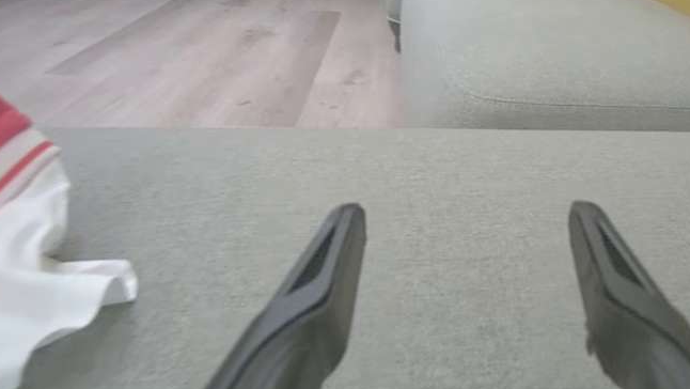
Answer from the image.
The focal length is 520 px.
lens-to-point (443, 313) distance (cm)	22.2
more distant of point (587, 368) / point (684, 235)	point (684, 235)
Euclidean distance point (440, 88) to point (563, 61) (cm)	16.0
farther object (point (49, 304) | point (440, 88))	point (440, 88)
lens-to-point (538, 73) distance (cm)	59.7
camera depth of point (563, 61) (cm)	61.5
